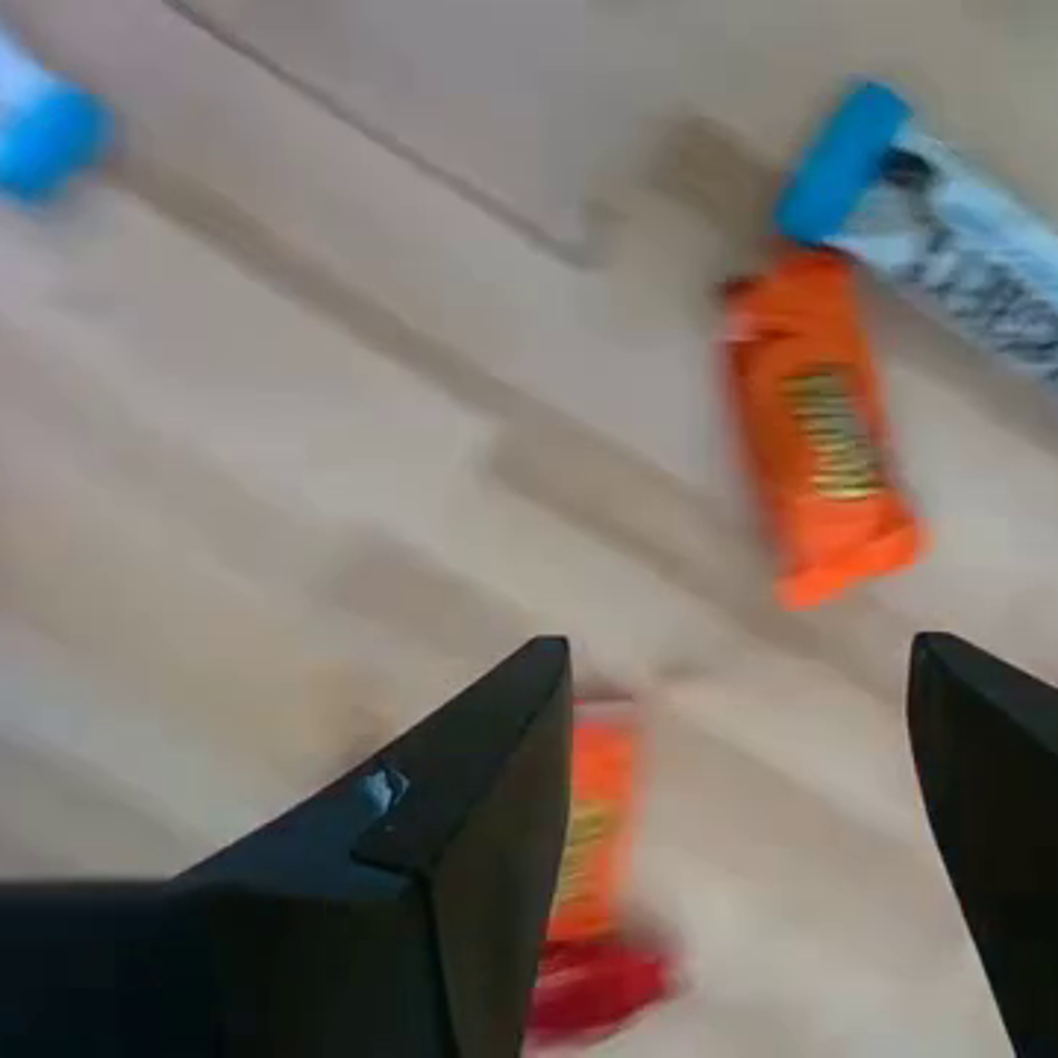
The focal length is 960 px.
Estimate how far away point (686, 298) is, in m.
0.220
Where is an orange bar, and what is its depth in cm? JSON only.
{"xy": [824, 427], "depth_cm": 21.0}
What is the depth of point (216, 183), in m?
0.222
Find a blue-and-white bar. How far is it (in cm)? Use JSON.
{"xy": [1003, 265], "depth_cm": 19.9}
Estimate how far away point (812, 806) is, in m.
0.271
